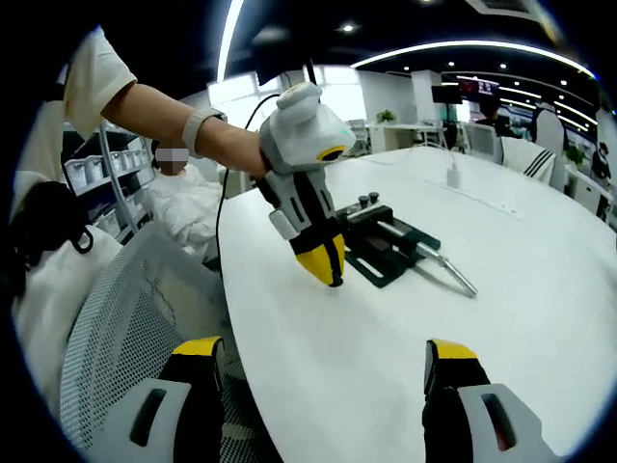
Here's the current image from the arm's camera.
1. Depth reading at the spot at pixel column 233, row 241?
Roughly 414 millimeters
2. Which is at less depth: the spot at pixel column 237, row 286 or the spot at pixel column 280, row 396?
The spot at pixel column 280, row 396
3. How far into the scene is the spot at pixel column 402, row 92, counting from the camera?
Roughly 4225 millimeters
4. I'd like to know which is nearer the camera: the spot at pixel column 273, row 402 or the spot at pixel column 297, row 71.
The spot at pixel column 273, row 402
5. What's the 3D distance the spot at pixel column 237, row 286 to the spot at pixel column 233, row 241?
Roughly 155 millimeters
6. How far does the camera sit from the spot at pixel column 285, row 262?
Roughly 320 millimeters
